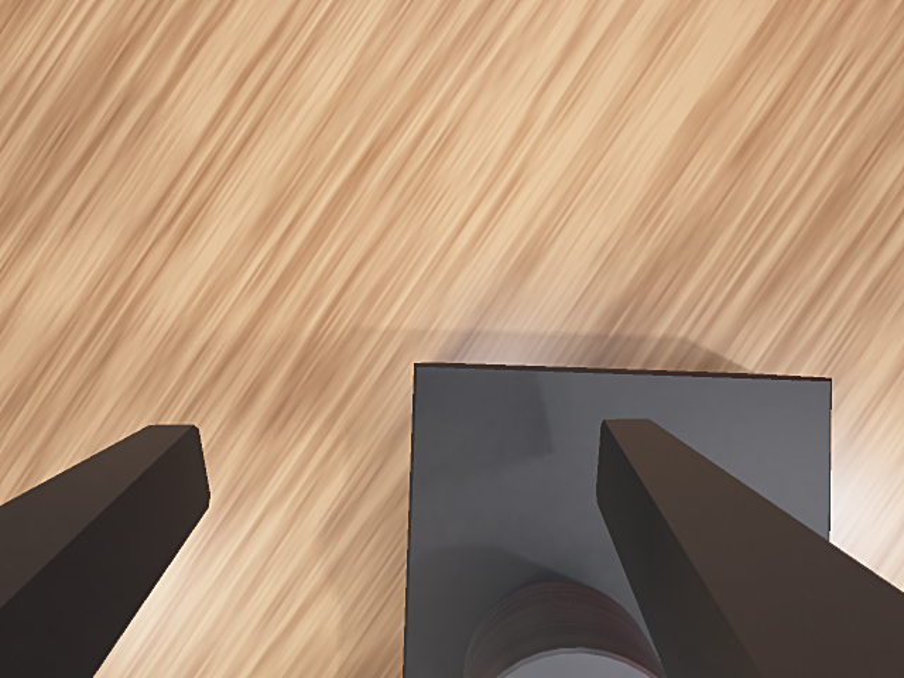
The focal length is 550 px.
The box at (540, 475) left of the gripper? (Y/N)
N
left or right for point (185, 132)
Left for point (185, 132).
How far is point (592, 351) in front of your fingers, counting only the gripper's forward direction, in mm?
About 57 mm, forward only.
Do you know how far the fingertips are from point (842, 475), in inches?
4.8 in, roughly.
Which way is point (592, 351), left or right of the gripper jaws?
Pretty sure it's right.
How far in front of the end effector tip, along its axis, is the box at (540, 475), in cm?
1.8 cm or so.
